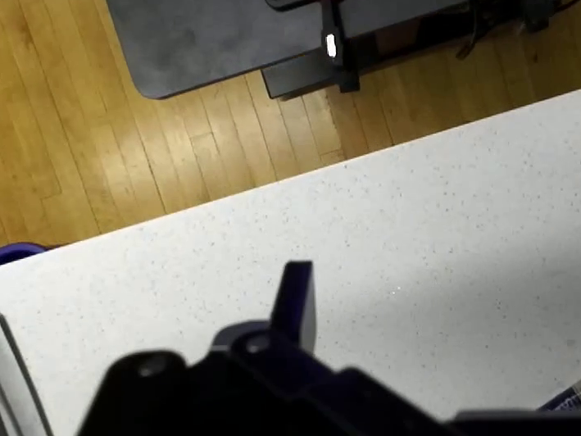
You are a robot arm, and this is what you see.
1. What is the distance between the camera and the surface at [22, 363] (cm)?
Roughly 66 centimeters
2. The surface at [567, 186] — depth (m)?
Roughly 0.54 meters
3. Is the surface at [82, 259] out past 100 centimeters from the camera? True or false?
False
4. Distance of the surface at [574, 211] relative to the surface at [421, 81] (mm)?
Roughly 893 millimeters
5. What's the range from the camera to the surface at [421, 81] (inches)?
Roughly 54 inches
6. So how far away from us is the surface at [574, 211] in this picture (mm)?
Roughly 539 millimeters
